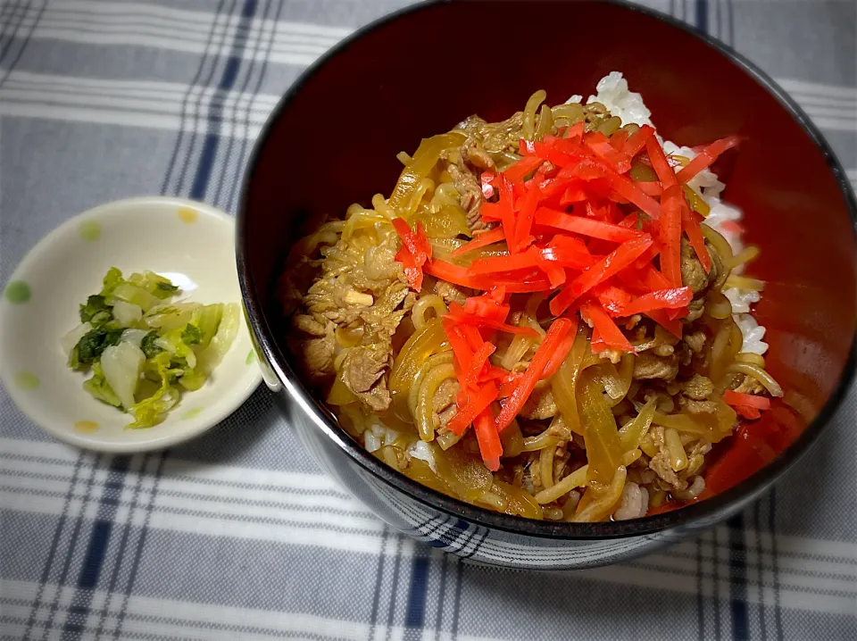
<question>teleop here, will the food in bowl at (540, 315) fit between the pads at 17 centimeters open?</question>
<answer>yes</answer>
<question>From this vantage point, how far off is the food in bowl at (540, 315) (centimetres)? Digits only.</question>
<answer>25.2</answer>
